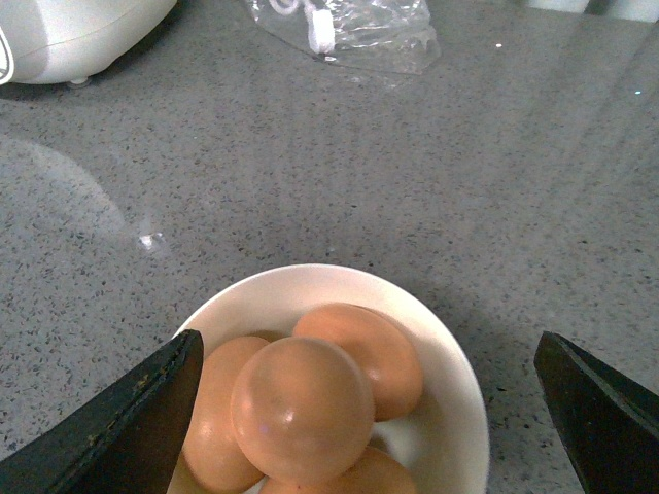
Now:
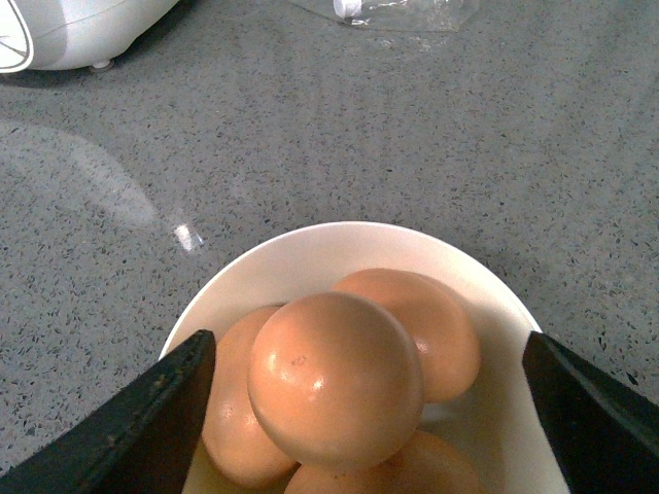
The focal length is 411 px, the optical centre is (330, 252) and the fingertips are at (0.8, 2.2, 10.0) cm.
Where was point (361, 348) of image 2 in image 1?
[325, 389]
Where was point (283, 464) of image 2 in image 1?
[254, 475]
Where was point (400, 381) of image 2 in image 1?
[354, 413]
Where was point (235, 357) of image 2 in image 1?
[214, 384]
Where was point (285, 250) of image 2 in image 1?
[260, 288]
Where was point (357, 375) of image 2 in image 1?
[321, 411]
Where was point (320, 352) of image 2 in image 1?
[292, 393]
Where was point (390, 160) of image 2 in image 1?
[355, 196]
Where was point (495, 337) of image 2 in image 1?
[436, 367]
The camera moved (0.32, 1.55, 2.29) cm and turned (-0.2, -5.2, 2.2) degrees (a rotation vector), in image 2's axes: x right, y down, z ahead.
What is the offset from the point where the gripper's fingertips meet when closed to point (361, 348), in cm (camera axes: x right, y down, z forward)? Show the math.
Same point in image 1: (325, 389)
Lens distortion: small
Corrected for the turn = (325, 389) rotated by (0.2, 5.2, -2.2) degrees = (368, 387)
Disparity in y = 387 − 348 = 39 px
Pixels from centre = 387 − 252 = 135 px
Depth = (focal length × move down − pixels from centre × move ahead) / disparity = (411 × 1.55 − 135 × 2.29) / 39 = (637.05 − 309.15) / 39 = 327.9 / 39 = 8.4 cm
Right of the camera = (x − centre x) × depth / focal length = (361 − 330) × 8.4 / 411 = 0.6 cm
Down from the camera = (y − centre y) × depth / focal length = (348 − 252) × 8.4 / 411 = 2.0 cm
From the fingertips = (right, down, depth) − fingertips = (0.6, 2.0, 8.4) − (0.8, 2.2, 10.0) = (-0.2, -0.2, -1.6) cm
Would the fingertips close on that exact spot? maybe
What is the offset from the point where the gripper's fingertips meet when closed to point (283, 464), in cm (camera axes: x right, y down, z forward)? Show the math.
Same point in image 1: (254, 475)
Lens distortion: small
Corrected for the turn = (254, 475) rotated by (0.2, 5.2, -2.2) degrees = (301, 473)
Disparity in x = 301 − 283 = 18 px
Pixels from centre = 301 − 330 = -29 px
Depth = (focal length × move right − pixels from centre × move ahead) / disparity = (411 × 0.32 − (-29) × 2.29) / 18 = (131.52 − (-66.41)) / 18 = 197.93 / 18 = 11.0 cm
Right of the camera = (x − centre x) × depth / focal length = (283 − 330) × 11.0 / 411 = -1.3 cm
Down from the camera = (y − centre y) × depth / focal length = (464 − 252) × 11.0 / 411 = 5.7 cm
From the fingertips = (right, down, depth) − fingertips = (-1.3, 5.7, 11.0) − (0.8, 2.2, 10.0) = (-2.1, 3.5, 1.0) cm
Would the fingertips close on that exact spot? no
